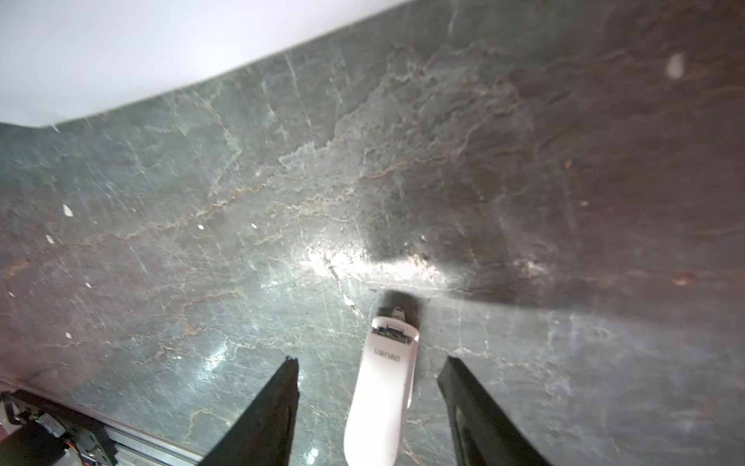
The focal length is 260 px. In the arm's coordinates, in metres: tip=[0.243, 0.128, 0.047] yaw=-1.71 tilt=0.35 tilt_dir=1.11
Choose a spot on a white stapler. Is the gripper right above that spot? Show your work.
White stapler: at (383, 399)
Going straight down, the gripper lands at: (391, 322)
Error right in the picture ≈ 0.002 m
Error up in the picture ≈ -0.023 m
Picture right, in the arm's axes = (cos(yaw), sin(yaw)) = (cos(-1.71), sin(-1.71)) = (-0.139, -0.990)
Picture up, in the arm's axes = (-sin(yaw), cos(yaw)) = (0.990, -0.139)
Move = error right × picture right + error up × picture up = 0.002 × (-0.139, -0.990) + (-0.023) × (0.990, -0.139) = (-0.023, 0.001) m
Target = tip + move = (0.243, 0.128) + (-0.023, 0.001) = (0.220, 0.129) m
Distance to move = √((-0.023)² + 0.001²) = 0.023 m
Lined up (within 0.02 m)? 0.023 ≥ 0.02, so no
